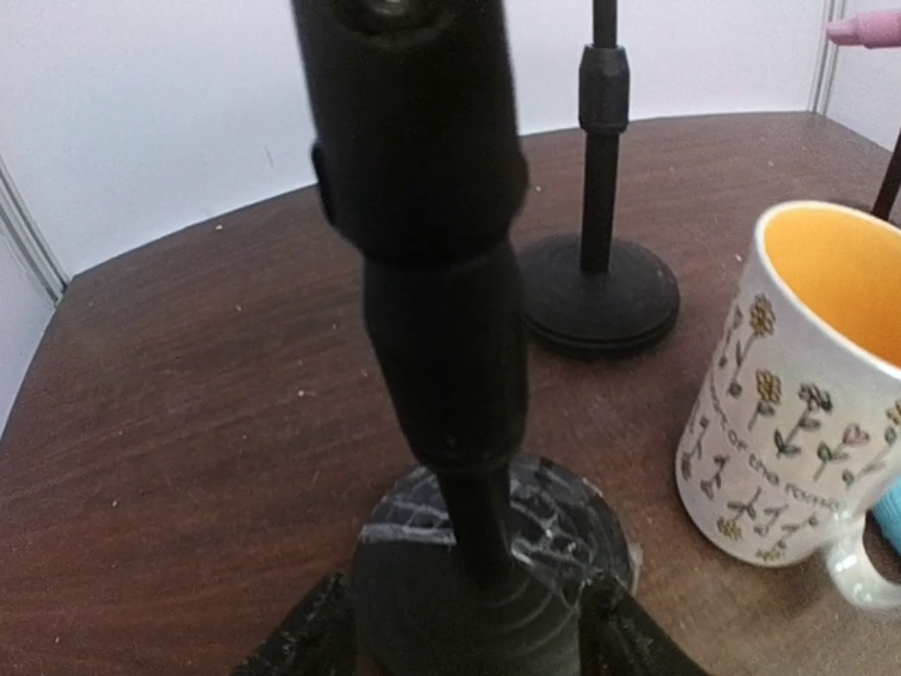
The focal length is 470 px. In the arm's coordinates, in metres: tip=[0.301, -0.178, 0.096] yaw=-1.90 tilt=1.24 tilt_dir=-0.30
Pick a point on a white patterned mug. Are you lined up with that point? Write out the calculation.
White patterned mug: pixel (790, 447)
Going straight down, the gripper lands at: (483, 651)
Offset right in the image ≈ 0.093 m
Offset up in the image ≈ 0.033 m
Image right, in the arm's axes = (cos(yaw), sin(yaw)) = (cos(-1.90), sin(-1.90)) = (-0.323, -0.946)
Image up, in the arm's axes = (-sin(yaw), cos(yaw)) = (0.946, -0.323)
Move = offset right × image right + offset up × image up = 0.093 × (-0.323, -0.946) + 0.033 × (0.946, -0.323) = (0.001, -0.099) m
New position = tip + move = (0.301, -0.178) + (0.001, -0.099) = (0.302, -0.277) m
Length of the move = √(0.001² + (-0.099)²) = 0.099 m
Lined up (within 0.02 m)? 0.099 ≥ 0.02, so no
